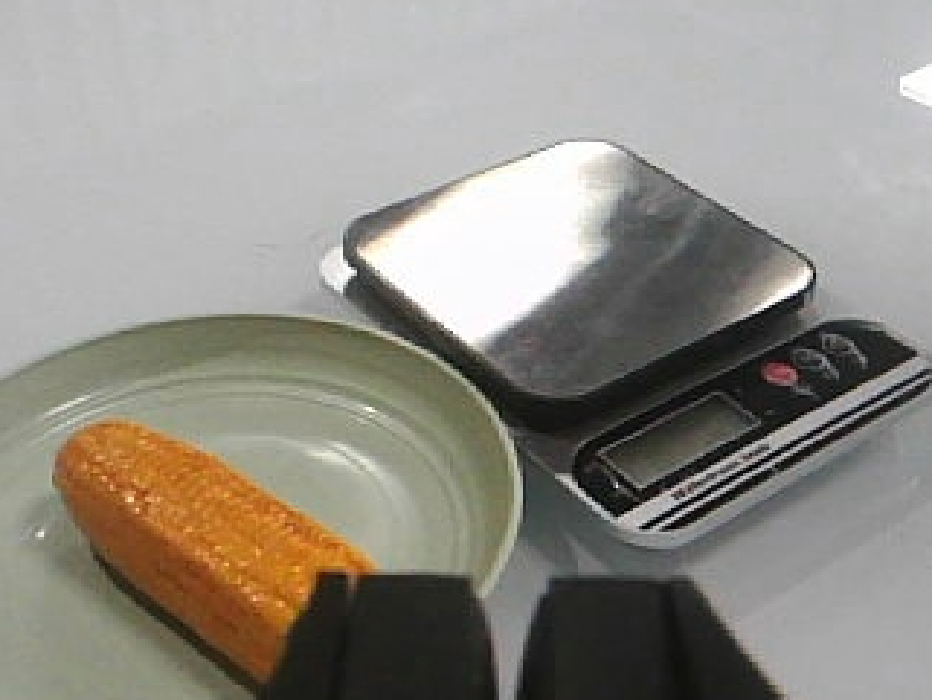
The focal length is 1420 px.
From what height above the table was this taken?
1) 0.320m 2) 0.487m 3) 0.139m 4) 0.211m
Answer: 1
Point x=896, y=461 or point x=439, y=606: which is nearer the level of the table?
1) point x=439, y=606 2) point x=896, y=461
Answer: 2
